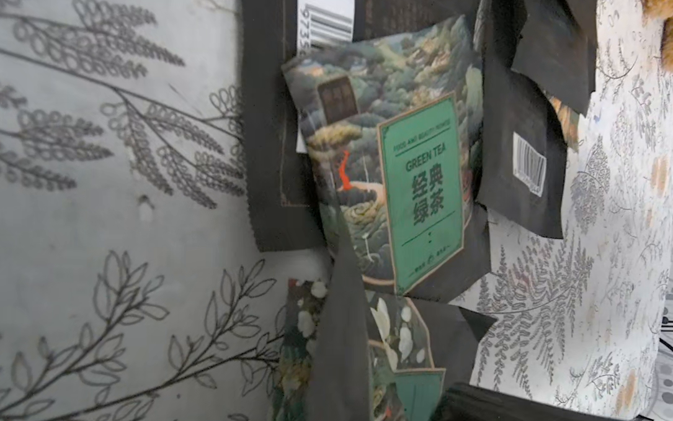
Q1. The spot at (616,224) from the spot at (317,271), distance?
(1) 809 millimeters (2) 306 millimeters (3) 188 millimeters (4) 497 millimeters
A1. 2

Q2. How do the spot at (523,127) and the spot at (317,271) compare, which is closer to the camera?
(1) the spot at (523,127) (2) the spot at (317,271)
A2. 2

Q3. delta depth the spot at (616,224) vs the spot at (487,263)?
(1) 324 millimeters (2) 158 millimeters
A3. 2

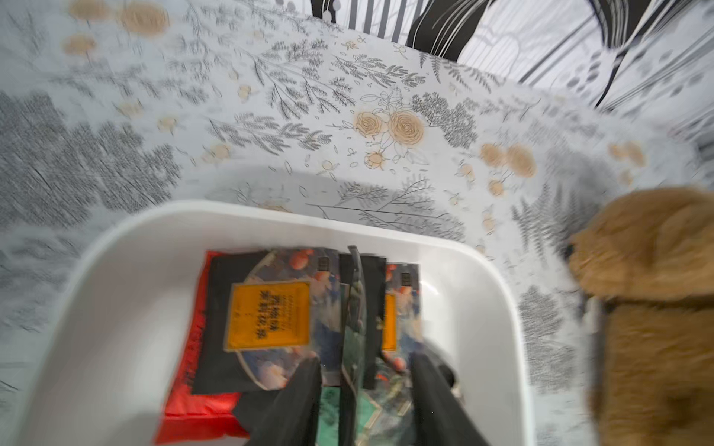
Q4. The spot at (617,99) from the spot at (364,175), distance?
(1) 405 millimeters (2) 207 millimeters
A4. 1

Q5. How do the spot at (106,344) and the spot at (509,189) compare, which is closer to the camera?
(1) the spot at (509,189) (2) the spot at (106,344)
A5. 2

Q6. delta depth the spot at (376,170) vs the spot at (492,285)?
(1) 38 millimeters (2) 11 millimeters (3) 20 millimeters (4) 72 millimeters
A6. 4

